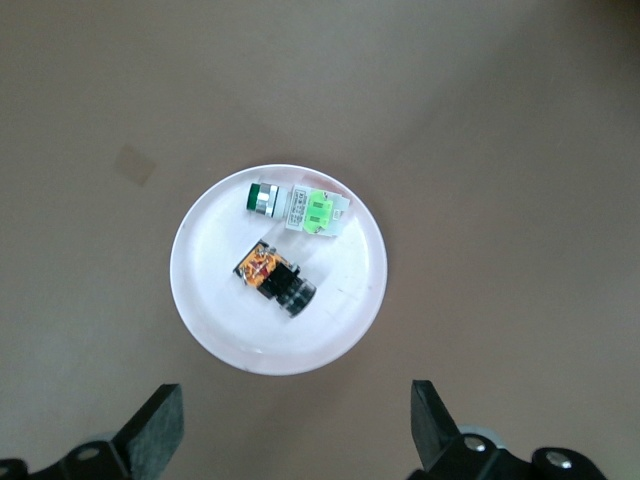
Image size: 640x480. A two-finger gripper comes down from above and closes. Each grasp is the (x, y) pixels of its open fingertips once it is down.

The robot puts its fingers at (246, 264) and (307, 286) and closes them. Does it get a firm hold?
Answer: No

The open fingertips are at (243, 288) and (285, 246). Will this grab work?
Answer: Yes

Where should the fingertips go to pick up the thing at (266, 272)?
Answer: [[257, 300], [298, 250]]

